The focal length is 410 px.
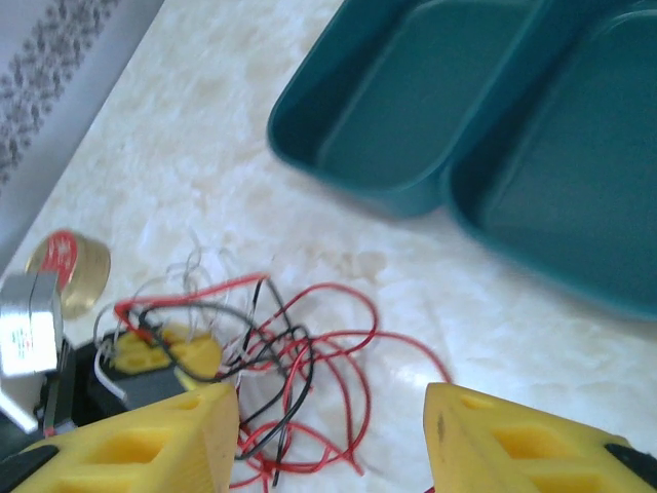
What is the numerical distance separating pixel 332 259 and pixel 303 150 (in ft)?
0.335

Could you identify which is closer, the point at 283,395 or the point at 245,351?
the point at 283,395

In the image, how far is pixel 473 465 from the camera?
6.6cm

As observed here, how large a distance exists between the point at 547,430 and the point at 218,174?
1.364 feet

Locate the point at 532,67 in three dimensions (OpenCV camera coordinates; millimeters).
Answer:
(139, -125, 272)

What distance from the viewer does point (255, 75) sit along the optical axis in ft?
1.544

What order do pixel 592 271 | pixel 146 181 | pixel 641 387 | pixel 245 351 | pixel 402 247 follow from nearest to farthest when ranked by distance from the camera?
pixel 641 387, pixel 592 271, pixel 402 247, pixel 245 351, pixel 146 181

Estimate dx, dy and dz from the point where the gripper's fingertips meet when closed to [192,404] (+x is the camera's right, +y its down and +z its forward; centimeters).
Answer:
(-2.8, -0.5, -1.4)

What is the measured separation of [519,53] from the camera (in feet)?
0.832

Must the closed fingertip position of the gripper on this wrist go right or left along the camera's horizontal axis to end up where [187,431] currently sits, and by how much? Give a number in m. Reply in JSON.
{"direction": "left", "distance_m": 0.025}

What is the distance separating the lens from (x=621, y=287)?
238mm

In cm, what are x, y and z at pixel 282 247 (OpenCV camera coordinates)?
(-4.1, -0.3, 36.3)

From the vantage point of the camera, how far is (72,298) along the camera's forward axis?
0.428m

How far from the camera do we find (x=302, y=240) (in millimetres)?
356

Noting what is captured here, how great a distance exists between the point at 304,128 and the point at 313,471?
0.272 m

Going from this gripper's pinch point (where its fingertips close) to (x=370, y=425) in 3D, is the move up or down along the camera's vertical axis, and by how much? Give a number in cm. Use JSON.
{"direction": "down", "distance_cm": 8.5}

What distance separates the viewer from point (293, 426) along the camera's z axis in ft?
0.959

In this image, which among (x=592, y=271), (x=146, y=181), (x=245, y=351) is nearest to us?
(x=592, y=271)

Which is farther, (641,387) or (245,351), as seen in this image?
(245,351)

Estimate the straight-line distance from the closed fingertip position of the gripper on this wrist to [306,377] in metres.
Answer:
0.211

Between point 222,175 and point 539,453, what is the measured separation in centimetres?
40.9

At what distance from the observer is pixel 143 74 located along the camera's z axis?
589 mm

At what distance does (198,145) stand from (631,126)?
41.1 cm

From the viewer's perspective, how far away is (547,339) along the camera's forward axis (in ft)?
0.813

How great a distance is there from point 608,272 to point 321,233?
0.208 m

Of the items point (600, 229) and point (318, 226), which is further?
point (318, 226)

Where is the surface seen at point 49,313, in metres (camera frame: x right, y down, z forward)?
(-0.139, 0.031, 0.199)
